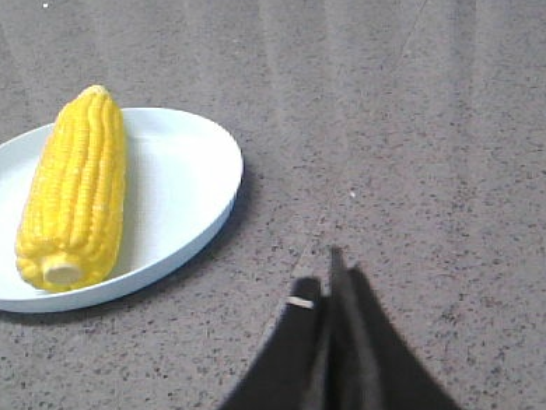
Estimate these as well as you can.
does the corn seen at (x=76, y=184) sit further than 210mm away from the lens Yes
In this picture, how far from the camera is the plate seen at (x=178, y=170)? 458mm
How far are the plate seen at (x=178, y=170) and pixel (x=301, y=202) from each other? 90mm
